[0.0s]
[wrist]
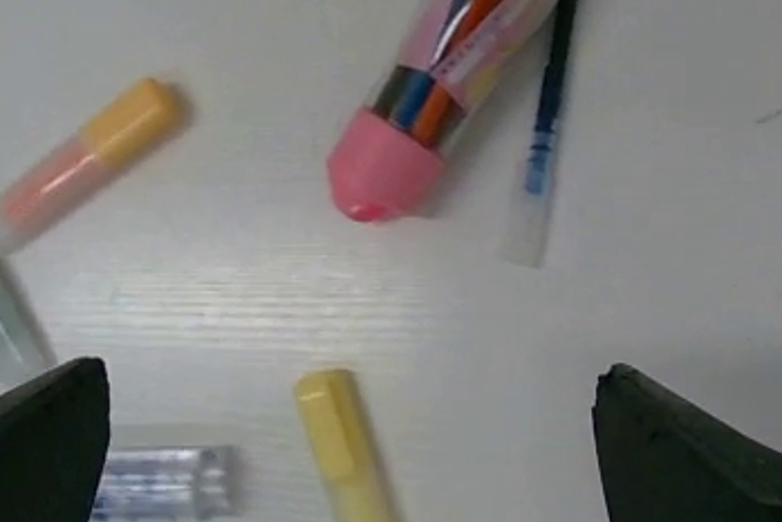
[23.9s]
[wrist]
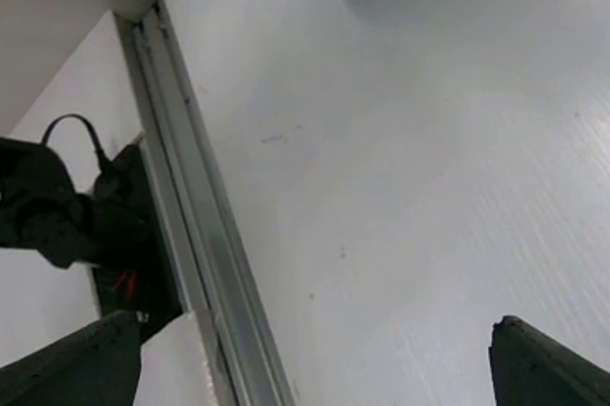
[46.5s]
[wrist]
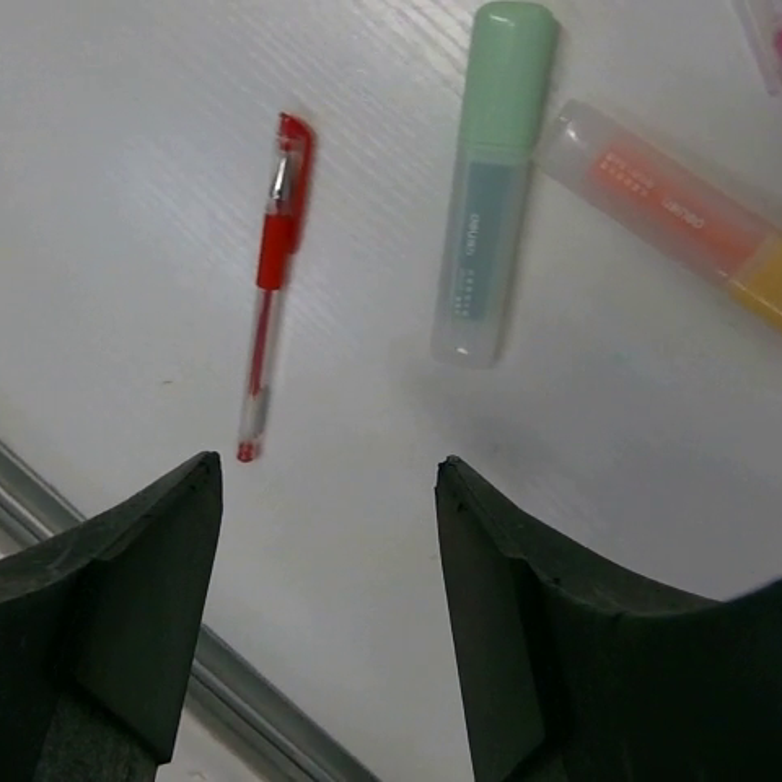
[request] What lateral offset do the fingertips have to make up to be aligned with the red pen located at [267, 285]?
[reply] Left: 0.03 m.
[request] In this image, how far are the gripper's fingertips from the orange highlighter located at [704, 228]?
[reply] 0.14 m.
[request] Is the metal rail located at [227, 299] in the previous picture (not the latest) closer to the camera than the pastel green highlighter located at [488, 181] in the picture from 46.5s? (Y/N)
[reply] N.
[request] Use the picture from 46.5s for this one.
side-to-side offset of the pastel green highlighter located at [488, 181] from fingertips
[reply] Right: 0.05 m.
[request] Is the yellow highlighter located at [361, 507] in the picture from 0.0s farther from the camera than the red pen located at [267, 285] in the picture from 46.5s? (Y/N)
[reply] Y.
